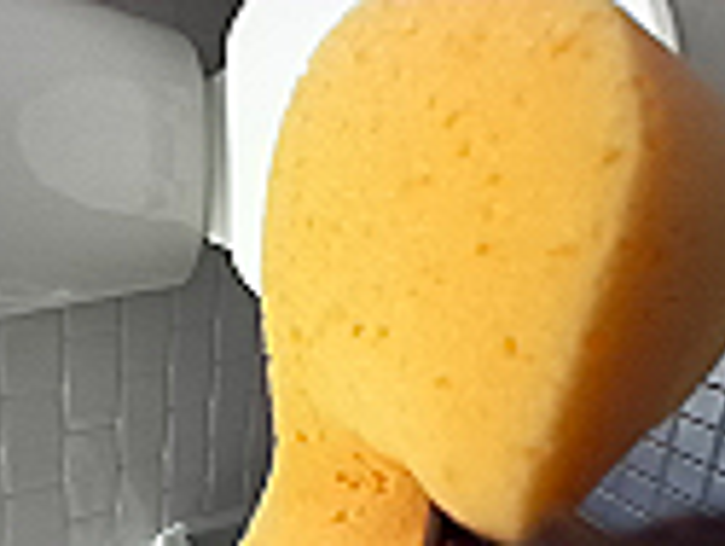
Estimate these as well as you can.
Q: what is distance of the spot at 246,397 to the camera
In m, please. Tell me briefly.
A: Roughly 1.021 m from the viewpoint.
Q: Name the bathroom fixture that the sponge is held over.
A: The toilet
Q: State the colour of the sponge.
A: The sponge is yellow-orange.
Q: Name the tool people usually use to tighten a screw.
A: A screwdriver
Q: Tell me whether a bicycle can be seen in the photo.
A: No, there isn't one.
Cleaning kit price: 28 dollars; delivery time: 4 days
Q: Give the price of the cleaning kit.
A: The cleaning kit costs 28 dollars.
